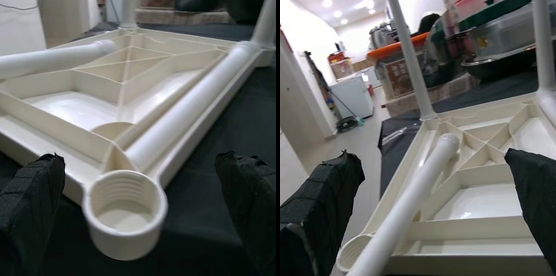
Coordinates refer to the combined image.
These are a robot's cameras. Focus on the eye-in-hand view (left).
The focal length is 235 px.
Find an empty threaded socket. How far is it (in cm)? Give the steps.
Pixel: (125, 210)
Opposite edges: (108, 255), (136, 171)
Size in the image = √((136 − 108)² + (255 − 171)²) = 89 px
True size ≈ 5.8 cm
Depth = focal length × true size / size in the image = 235 × 5.8 / 89 = 15.3 cm
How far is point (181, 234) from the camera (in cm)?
17.8
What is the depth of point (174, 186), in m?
0.215
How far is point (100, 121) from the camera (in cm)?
31.0
